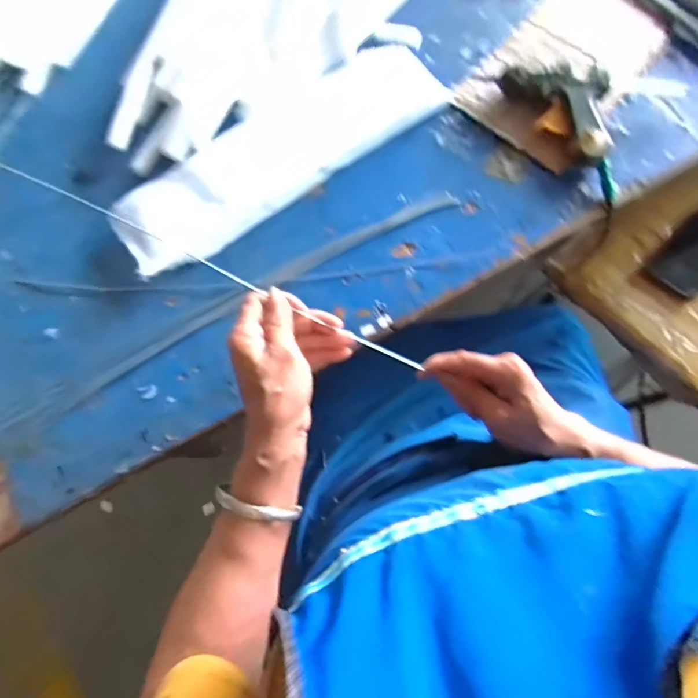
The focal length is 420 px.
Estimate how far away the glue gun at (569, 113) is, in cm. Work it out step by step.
Edge pixels: (508, 66), (606, 156)
Physical span ≈ 13.9 cm
Span in the image = √((606 − 508)² + (156 − 66)²) = 133 px
Distance = focal length × physical span ÷ span in the image = 420 × 13.9 ÷ 133 = 43.9 cm
